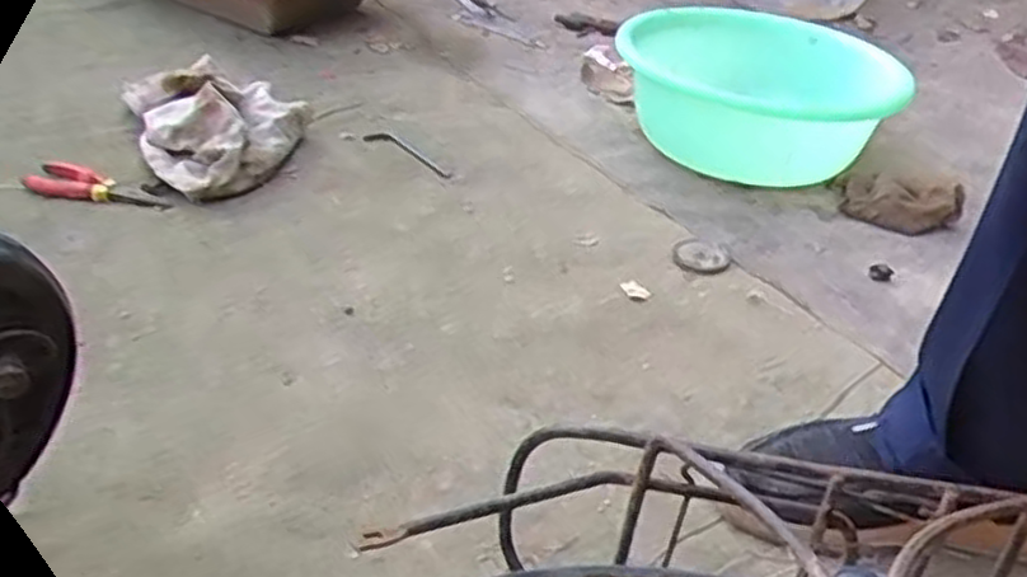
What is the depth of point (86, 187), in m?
0.94
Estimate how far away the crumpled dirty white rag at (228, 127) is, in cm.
104.3
